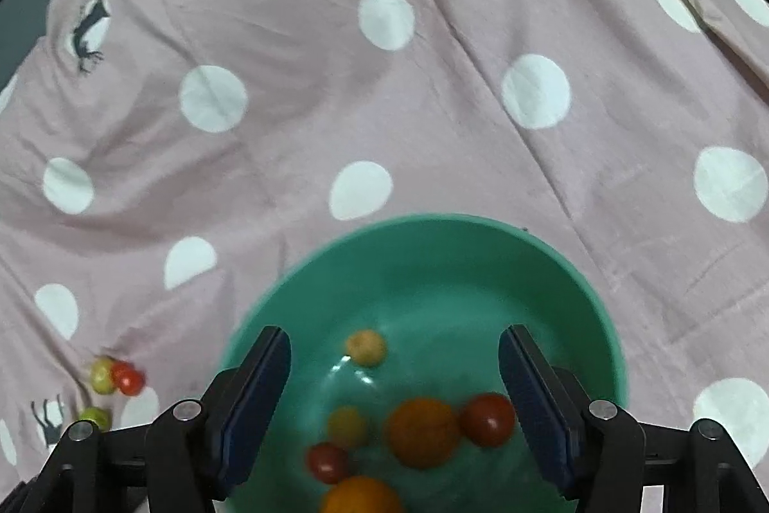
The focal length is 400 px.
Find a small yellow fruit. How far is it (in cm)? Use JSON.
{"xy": [365, 346], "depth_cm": 24.8}
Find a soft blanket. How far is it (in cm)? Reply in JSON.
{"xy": [469, 12], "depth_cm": 34.3}
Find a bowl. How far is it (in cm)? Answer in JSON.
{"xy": [440, 285], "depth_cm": 25.4}
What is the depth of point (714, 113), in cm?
24.8
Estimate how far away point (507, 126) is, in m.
0.350
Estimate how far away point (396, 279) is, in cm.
25.3
